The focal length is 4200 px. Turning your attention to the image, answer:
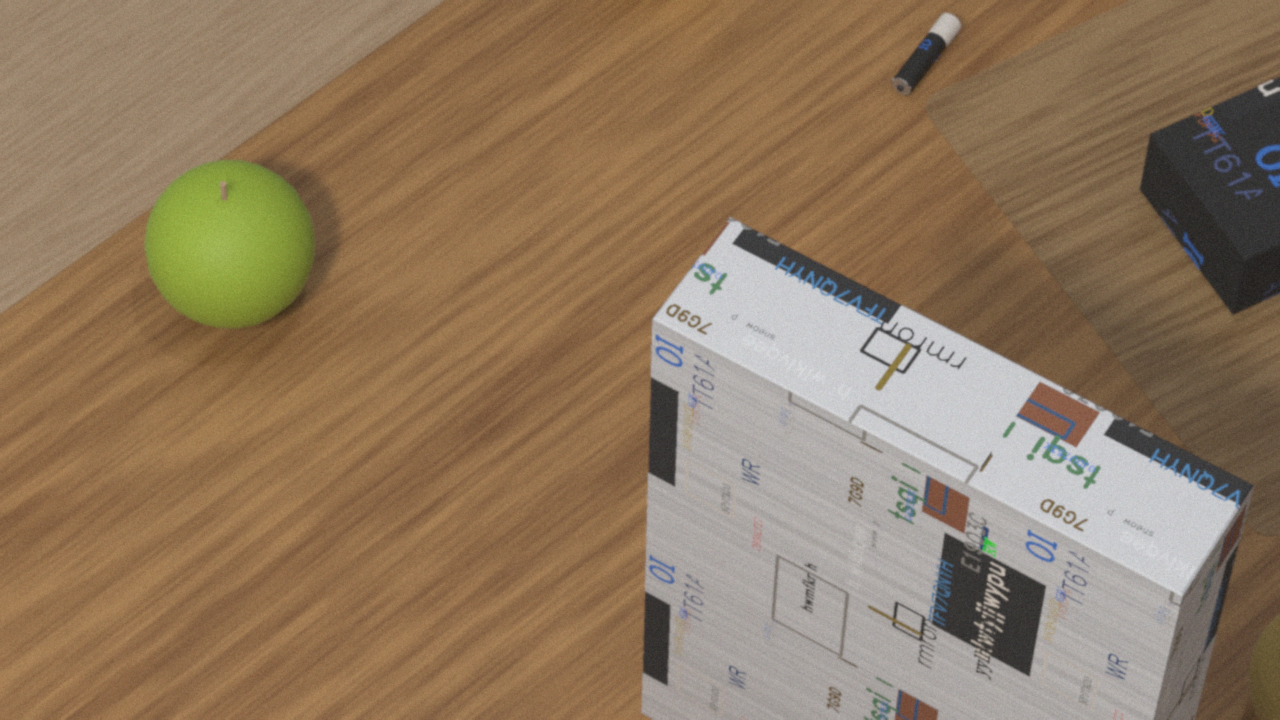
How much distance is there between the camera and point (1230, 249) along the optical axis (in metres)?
1.767

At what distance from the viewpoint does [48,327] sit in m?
1.781

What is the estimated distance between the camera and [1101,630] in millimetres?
1435

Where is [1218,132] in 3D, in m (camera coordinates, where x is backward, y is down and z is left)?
(-1.794, -0.097, -0.247)

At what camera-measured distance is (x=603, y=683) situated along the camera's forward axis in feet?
5.541

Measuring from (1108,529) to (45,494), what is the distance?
521 mm

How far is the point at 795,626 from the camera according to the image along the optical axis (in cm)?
155.5

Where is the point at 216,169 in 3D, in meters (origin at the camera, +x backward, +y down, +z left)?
(-1.752, -0.079, 0.177)

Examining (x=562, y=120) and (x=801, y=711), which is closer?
(x=801, y=711)

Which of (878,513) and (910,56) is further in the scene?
(910,56)

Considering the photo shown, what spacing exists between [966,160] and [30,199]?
37.06 inches

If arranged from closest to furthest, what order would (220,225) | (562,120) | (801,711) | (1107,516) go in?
(1107,516) → (801,711) → (220,225) → (562,120)

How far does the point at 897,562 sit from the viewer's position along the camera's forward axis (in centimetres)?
147.8

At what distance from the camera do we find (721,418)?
147.2cm

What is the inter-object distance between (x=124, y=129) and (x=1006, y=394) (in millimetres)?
1308

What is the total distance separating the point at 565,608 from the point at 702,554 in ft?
0.544

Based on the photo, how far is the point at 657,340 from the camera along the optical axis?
145.7cm
